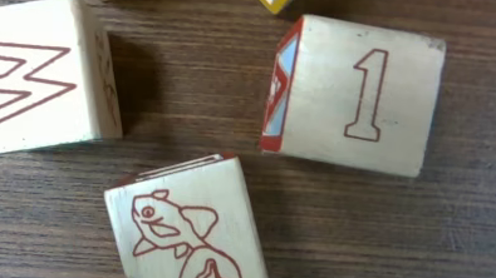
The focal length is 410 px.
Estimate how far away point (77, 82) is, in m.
0.08
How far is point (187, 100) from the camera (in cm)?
11.5
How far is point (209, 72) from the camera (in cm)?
11.4
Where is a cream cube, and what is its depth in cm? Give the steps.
Pixel: (30, 48)
Edges: (22, 4), (44, 147)
Span in pixels = sqrt((44 - 22)^2 + (147 - 4)^2) = 145 px
Actual span: about 2.9 cm
Depth = focal length * actual span / span in pixels = 410 * 2.9 / 145 = 8.2 cm
